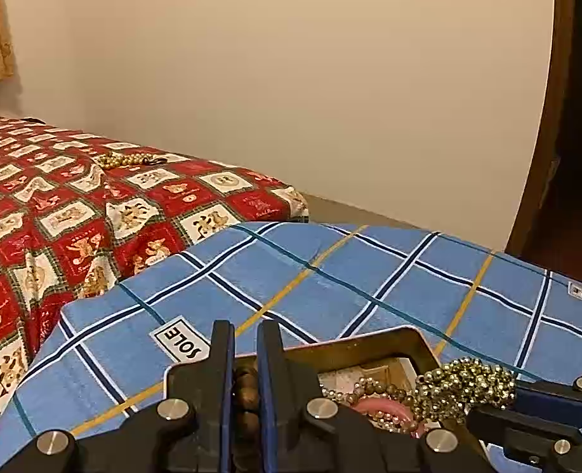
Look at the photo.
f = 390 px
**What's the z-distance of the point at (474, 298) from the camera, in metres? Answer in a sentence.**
From where the picture was taken, the point at (474, 298) is about 0.369m away.

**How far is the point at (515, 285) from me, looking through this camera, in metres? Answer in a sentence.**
The distance from the camera to the point at (515, 285) is 0.381m.

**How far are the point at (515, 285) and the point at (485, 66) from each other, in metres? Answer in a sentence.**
Between the point at (515, 285) and the point at (485, 66), the distance is 0.917m.

